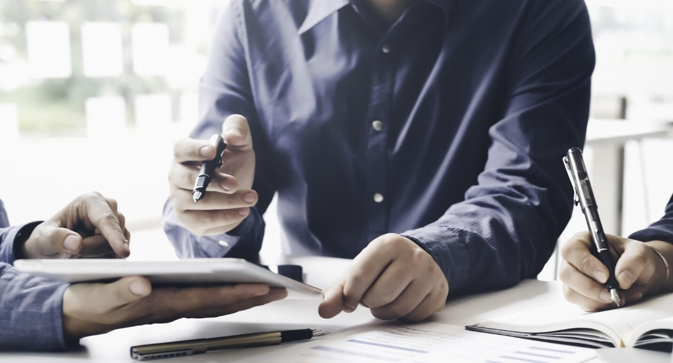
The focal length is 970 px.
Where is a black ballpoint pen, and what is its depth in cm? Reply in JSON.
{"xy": [591, 214], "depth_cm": 79.7}
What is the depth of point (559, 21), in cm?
108.6
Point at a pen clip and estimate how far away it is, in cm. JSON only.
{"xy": [571, 181], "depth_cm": 82.3}
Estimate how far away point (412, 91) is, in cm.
116.5
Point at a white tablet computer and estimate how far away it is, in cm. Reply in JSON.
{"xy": [165, 272], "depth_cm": 67.2}
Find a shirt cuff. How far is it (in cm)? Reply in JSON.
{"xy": [445, 253], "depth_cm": 83.7}
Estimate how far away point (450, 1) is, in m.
1.128
